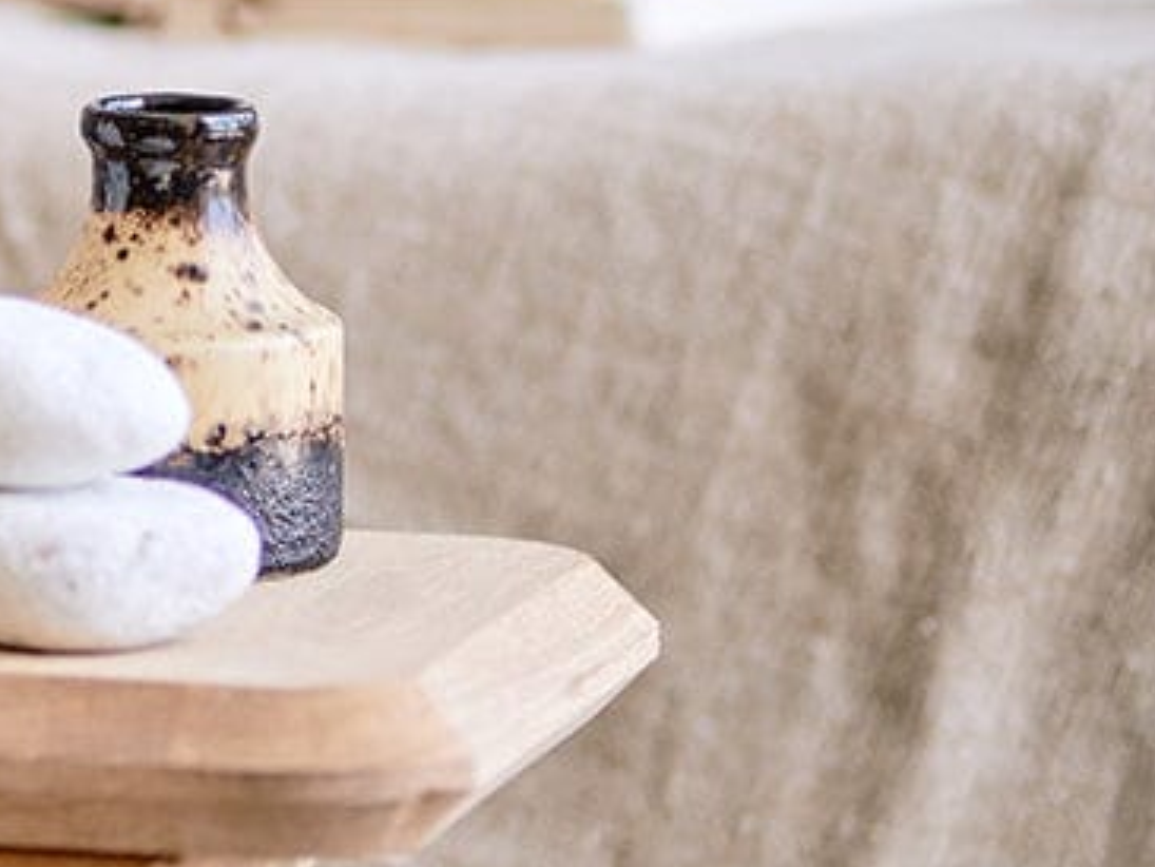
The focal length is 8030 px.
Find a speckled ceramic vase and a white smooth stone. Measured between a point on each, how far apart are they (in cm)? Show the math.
Speckled ceramic vase: at (216, 311), depth: about 178.8 cm
White smooth stone: at (4, 558), depth: about 169.9 cm
Offset in the image plane: about 7.0 cm
Depth offset = 178.8 - 169.9 = 8.9 cm
Distance = sqrt(offset in the image plane^2 + depth offset^2) = sqrt(7.0^2 + 8.9^2) = 11.3 cm
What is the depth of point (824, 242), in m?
2.05
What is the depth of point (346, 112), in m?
2.11
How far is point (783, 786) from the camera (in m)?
2.05
